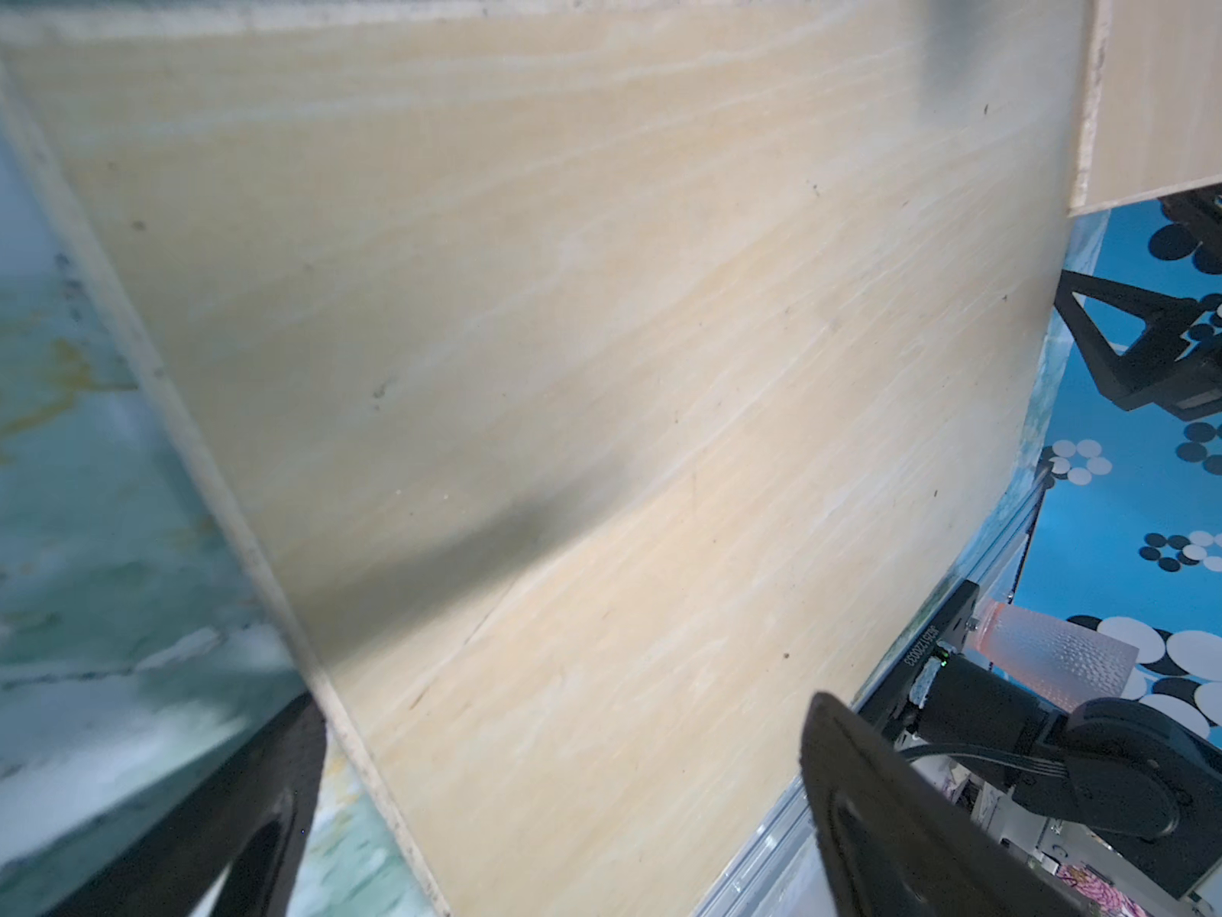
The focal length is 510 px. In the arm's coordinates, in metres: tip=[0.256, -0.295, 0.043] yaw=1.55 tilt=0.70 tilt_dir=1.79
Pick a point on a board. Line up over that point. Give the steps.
Board: at (590, 396)
Where the gripper would land: (484, 647)
Error right in the image ≈ 0.027 m
Error up in the image ≈ 0.050 m
Image right, in the arm's axes = (cos(yaw), sin(yaw)) = (cos(1.55), sin(1.55)) = (0.021, 1.000)
Image up, in the arm's axes = (-sin(yaw), cos(yaw)) = (-1.000, 0.021)
Move = error right × image right + error up × image up = 0.027 × (0.021, 1.000) + 0.050 × (-1.000, 0.021) = (-0.049, 0.028) m
New position = tip + move = (0.256, -0.295) + (-0.049, 0.028) = (0.207, -0.267) m
Length of the move = √((-0.049)² + 0.028²) = 0.056 m
Already lined up (within 0.02 m)? 0.056 ≥ 0.02, so no
